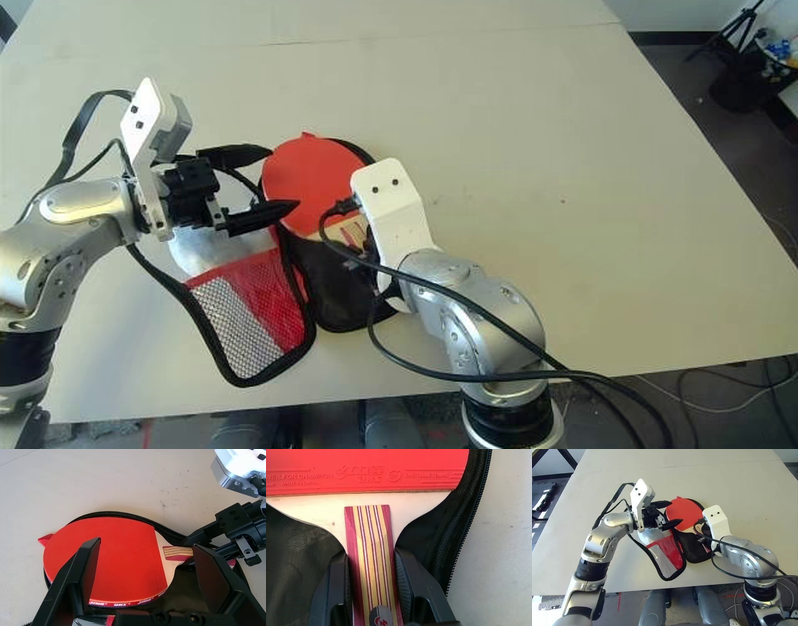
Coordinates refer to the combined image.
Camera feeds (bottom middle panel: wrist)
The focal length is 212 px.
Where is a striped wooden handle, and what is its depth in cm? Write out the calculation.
Position in the image: (369, 542)
Edge pixels: (366, 505), (376, 605)
Size in pixels = sqrt((376 - 366)^2 + (605 - 505)^2) = 100 px
Real size: about 5.5 cm
Depth = focal length * real size / size in pixels = 212 * 5.5 / 100 = 11.7 cm
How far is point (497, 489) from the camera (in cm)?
13.6
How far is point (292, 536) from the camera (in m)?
0.137
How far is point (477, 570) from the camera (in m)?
0.131
